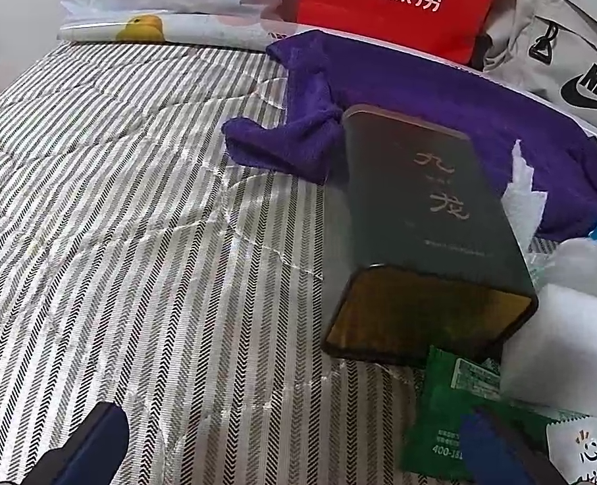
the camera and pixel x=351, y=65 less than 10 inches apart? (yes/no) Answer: No.
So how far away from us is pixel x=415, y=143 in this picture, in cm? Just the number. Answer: 19.1
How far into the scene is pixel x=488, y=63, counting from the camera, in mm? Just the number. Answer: 481
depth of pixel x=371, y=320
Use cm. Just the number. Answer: 15.2
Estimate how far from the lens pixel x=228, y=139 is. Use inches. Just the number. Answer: 9.9
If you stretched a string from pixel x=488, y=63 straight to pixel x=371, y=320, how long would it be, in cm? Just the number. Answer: 49.5
